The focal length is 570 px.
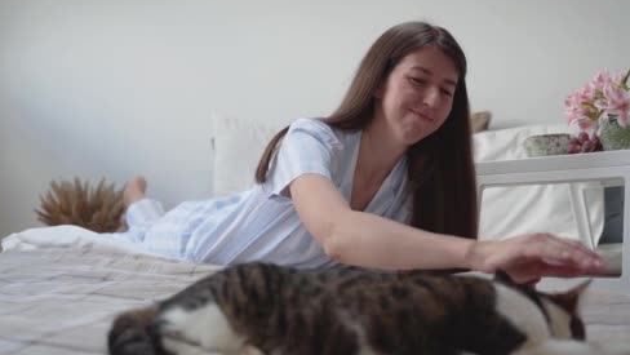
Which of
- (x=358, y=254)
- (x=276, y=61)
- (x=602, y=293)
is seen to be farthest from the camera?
(x=276, y=61)

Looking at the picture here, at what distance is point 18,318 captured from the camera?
2.53 ft

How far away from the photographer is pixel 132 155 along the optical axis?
9.02ft

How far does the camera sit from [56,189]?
2.34 metres

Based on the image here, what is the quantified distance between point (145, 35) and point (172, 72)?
0.23 metres

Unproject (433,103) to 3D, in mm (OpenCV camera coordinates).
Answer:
(221, -137, 1056)

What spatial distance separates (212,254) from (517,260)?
2.92ft

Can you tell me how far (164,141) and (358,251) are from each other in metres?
2.13

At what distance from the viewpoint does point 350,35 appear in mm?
2361

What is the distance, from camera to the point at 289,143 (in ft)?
3.34

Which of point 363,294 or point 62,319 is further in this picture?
point 62,319

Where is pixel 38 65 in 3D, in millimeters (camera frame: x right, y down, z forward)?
(-1369, -556, 2895)

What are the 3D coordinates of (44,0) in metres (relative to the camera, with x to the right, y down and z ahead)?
(-1.32, -0.87, 2.87)

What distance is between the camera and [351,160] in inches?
46.8

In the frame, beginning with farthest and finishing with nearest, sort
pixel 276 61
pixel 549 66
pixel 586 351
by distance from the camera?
pixel 276 61
pixel 549 66
pixel 586 351

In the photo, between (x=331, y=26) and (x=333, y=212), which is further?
(x=331, y=26)

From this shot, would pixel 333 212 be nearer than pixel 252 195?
Yes

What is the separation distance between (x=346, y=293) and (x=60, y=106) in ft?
8.78

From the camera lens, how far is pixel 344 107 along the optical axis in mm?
1202

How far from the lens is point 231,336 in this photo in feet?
1.85

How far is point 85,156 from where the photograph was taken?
282 centimetres

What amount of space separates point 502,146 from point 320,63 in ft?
2.99

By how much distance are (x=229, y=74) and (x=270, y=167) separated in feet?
4.93
